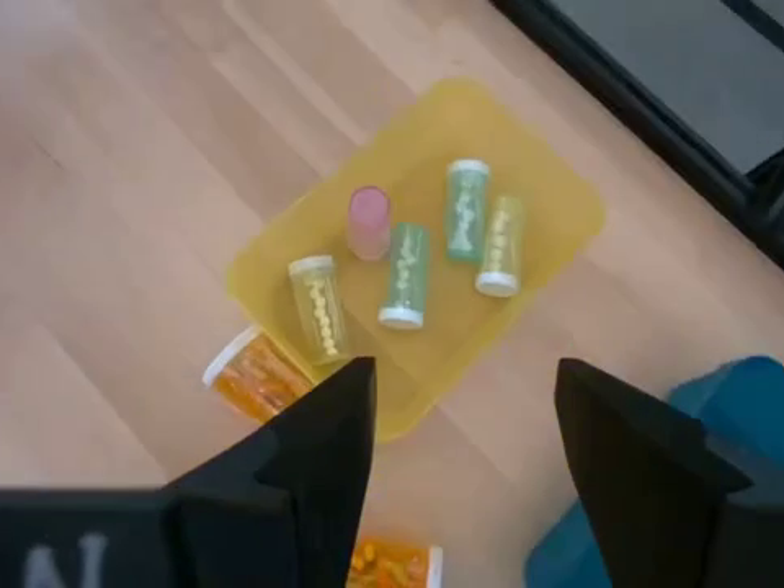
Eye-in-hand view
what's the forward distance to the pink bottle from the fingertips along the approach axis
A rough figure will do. 0.19 meters
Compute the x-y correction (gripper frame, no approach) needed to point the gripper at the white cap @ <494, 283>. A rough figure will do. 0.04 meters right / 0.05 meters down
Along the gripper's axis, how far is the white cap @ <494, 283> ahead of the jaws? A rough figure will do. 0.21 meters
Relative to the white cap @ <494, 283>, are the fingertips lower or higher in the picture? lower
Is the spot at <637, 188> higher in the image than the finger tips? yes
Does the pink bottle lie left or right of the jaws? left
